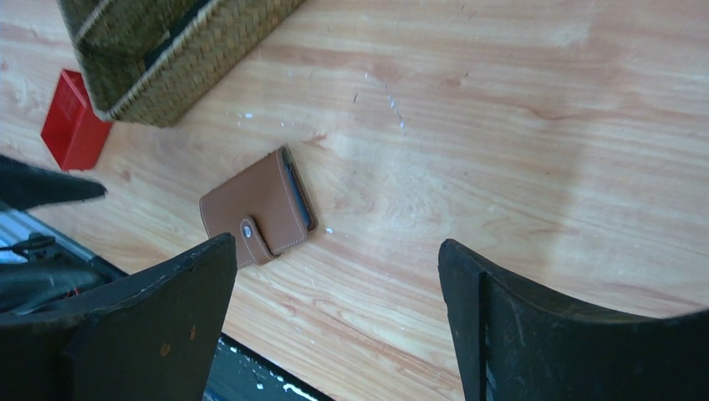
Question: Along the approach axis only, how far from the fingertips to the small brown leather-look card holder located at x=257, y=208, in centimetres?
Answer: 10.1 cm

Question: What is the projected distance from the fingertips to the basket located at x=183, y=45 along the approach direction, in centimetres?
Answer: 17.4 cm

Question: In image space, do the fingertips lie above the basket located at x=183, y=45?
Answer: nope

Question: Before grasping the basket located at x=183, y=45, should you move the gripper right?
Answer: nope

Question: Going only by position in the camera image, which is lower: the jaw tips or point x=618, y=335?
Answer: point x=618, y=335

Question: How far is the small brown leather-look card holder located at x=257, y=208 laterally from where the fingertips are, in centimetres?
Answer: left 7.2 cm

